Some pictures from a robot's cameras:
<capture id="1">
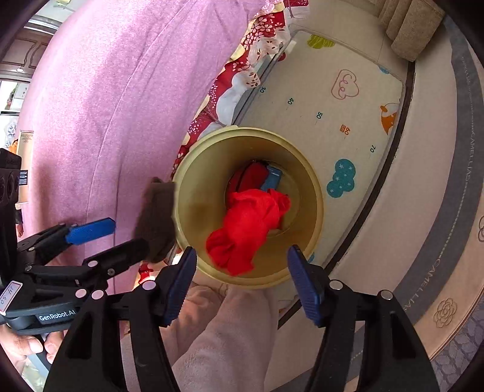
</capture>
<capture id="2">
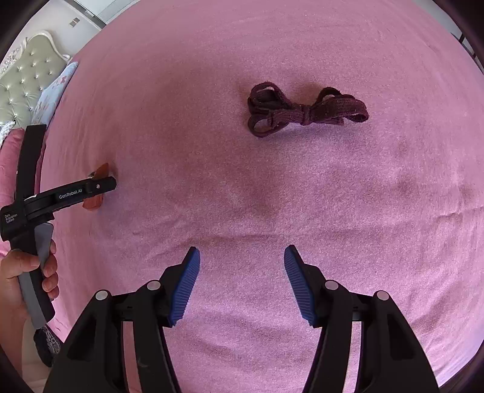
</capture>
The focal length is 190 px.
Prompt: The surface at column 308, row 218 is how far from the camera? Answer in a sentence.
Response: The surface at column 308, row 218 sits about 14.0 centimeters away.

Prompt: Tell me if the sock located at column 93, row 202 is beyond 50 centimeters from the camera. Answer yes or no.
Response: no

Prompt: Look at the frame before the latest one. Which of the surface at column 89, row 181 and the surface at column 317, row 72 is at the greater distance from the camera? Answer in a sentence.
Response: The surface at column 317, row 72 lies farther out.

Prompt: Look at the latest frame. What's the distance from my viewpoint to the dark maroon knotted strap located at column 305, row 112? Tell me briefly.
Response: Somewhere near 13.0 centimeters.

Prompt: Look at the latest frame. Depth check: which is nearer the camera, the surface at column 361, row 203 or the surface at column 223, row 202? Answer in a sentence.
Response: It's the surface at column 361, row 203.

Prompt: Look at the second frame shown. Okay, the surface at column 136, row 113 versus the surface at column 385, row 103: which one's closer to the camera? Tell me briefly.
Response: Should be the surface at column 385, row 103.

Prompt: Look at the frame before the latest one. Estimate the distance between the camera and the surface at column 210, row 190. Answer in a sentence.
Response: I'd say 48.3 centimeters.

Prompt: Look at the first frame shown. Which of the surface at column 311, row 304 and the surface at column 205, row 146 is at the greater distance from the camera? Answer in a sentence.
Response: The surface at column 205, row 146 is more distant.

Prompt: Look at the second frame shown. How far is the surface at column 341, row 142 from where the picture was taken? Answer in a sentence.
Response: The depth is 13.7 centimeters.

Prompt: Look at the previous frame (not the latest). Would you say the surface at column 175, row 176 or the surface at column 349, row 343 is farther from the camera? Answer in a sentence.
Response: I think the surface at column 175, row 176.

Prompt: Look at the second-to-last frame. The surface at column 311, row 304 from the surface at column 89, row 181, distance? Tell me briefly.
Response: About 25.8 centimeters apart.

